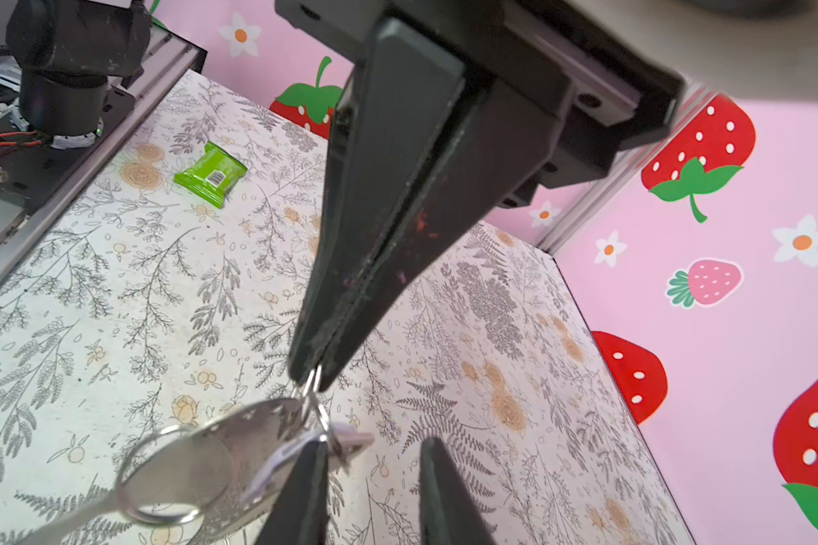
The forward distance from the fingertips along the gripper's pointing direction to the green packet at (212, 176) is 38.1 centimeters.
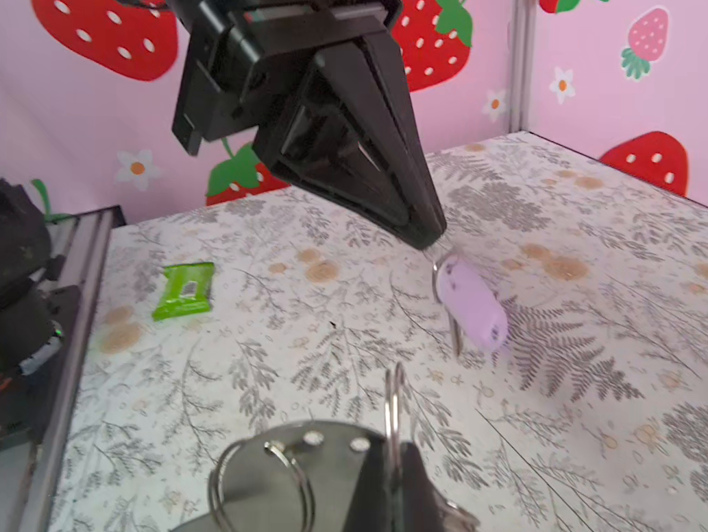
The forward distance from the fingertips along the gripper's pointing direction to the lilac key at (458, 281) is 9.8 centimeters.
